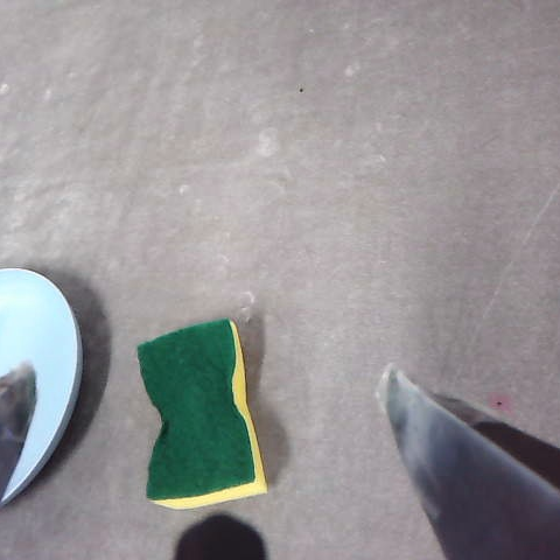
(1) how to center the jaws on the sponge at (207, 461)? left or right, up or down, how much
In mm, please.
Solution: Shift 3 millimetres to the left and 129 millimetres down.
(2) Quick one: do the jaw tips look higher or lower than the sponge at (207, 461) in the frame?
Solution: In the frame, the jaw tips appear higher than the sponge at (207, 461).
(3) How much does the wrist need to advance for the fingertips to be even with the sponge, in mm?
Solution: Looks like 121 millimetres.
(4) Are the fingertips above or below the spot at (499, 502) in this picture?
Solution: In the picture, the fingertips are above the spot at (499, 502).
